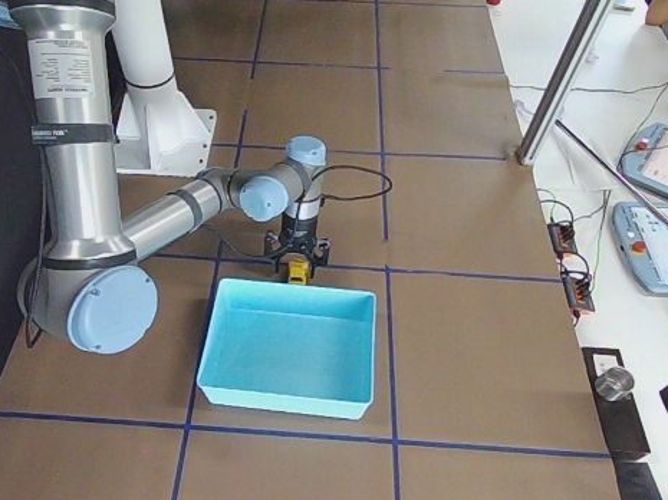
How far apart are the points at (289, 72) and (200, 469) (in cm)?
124.8
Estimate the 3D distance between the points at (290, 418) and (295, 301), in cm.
25.0
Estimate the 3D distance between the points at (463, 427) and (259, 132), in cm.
95.3
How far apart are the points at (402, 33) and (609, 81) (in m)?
0.74
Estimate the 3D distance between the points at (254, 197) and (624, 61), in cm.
172.8
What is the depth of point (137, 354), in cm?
111.0
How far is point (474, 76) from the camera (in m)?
1.66
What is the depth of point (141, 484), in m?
0.96
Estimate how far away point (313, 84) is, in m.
1.65
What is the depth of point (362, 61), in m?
1.71
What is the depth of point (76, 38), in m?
0.59
